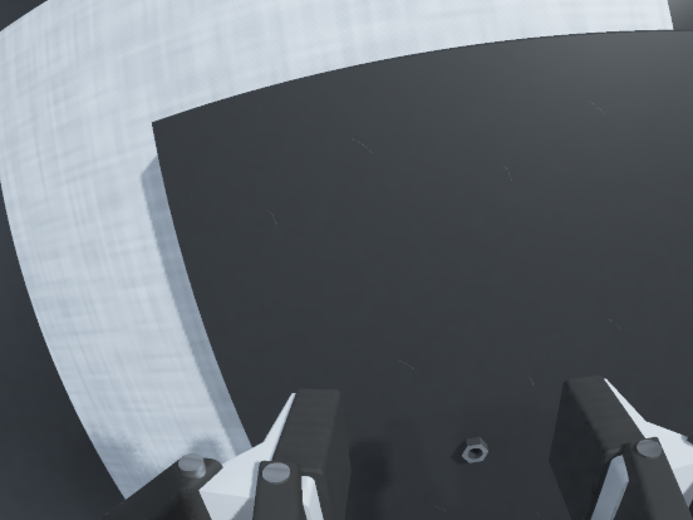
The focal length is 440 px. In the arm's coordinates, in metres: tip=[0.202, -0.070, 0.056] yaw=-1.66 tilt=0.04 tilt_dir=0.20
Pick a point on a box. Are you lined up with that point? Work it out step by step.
Box: at (456, 269)
Going straight down, the gripper lands at: (436, 315)
Offset right in the picture ≈ 0.007 m
Offset up in the picture ≈ 0.017 m
Picture right, in the arm's axes = (cos(yaw), sin(yaw)) = (cos(-1.66), sin(-1.66)) = (-0.089, -0.996)
Picture up, in the arm's axes = (-sin(yaw), cos(yaw)) = (0.996, -0.089)
Move = offset right × picture right + offset up × picture up = 0.007 × (-0.089, -0.996) + 0.017 × (0.996, -0.089) = (0.016, -0.008) m
Target = tip + move = (0.202, -0.070) + (0.016, -0.008) = (0.218, -0.078) m
Length of the move = √(0.016² + (-0.008)²) = 0.018 m
Lined up (within 0.02 m)? 0.018 < 0.02, so yes
